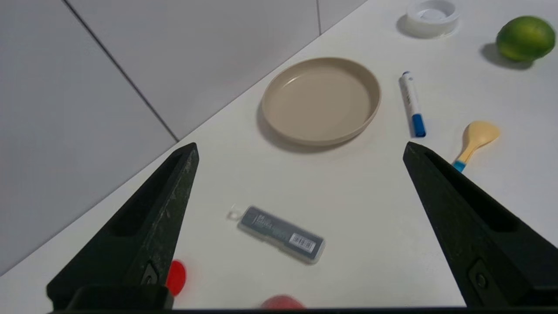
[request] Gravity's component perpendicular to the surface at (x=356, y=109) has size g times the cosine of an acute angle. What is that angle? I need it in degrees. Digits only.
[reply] 5
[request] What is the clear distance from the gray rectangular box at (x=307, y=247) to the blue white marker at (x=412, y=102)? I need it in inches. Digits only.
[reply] 9
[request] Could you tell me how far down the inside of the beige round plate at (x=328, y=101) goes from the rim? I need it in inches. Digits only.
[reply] 1
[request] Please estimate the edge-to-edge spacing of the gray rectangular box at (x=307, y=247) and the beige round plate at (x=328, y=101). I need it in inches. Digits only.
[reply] 5
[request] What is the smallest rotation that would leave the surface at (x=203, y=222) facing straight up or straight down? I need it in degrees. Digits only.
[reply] 0
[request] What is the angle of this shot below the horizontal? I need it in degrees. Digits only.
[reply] 54
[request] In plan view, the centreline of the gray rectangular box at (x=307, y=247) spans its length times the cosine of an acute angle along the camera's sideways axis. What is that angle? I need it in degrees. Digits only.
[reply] 29
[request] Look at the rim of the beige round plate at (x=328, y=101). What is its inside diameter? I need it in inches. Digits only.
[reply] 8
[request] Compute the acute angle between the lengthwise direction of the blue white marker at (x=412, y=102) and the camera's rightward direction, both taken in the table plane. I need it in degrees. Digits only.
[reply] 84
